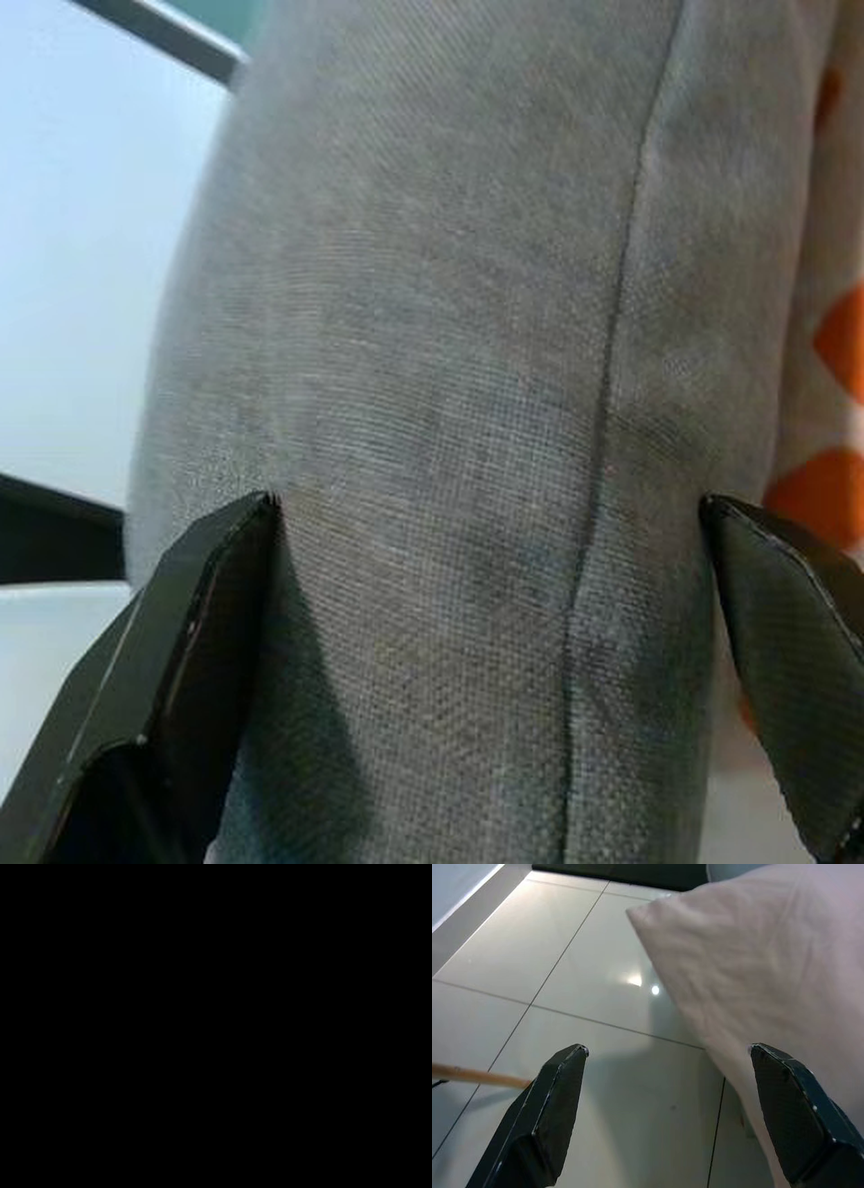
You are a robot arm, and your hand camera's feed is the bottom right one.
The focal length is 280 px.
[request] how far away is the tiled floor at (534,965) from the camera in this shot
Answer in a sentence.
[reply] It's 35.7 in away.
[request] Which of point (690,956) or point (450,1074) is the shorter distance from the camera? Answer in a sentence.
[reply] That would be point (690,956).
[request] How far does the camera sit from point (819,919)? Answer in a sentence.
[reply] Its depth is about 8.9 in.
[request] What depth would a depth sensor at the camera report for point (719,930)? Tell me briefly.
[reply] 10.8 in or so.
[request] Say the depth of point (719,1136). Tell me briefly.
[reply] About 24.9 in from the camera.
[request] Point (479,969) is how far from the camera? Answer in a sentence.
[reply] I'd say 35.4 in.
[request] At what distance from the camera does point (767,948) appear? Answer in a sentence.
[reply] Point (767,948) sits about 9.5 in away.
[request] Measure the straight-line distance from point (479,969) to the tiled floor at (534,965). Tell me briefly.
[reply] roughly 7.0 in
